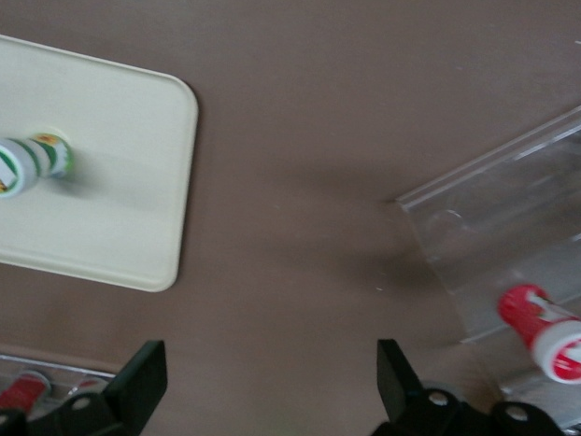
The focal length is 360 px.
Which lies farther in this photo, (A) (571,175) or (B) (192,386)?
(B) (192,386)

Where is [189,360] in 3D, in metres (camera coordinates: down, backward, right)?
(0.207, -0.521, -0.147)

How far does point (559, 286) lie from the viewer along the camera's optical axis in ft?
1.524

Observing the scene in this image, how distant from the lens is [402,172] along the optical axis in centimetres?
42.2

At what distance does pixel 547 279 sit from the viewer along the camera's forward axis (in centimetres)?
46.2

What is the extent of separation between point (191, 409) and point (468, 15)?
636 millimetres

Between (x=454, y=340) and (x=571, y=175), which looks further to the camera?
(x=454, y=340)

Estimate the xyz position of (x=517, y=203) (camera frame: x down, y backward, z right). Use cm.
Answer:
(-1.8, -43.0, 27.6)

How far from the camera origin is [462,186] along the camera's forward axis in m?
0.425

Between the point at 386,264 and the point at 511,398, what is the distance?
298mm

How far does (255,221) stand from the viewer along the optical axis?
0.447m

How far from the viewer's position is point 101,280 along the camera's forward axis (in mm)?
473

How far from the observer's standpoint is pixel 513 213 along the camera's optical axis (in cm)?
43.4

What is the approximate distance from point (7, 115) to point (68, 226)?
14.1cm

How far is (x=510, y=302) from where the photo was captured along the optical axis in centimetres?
35.8

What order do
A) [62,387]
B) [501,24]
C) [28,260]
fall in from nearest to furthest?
[501,24], [28,260], [62,387]

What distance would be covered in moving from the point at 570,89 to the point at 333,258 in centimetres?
32.5

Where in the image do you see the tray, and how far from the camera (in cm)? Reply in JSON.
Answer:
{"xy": [124, 237], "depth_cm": 45.6}
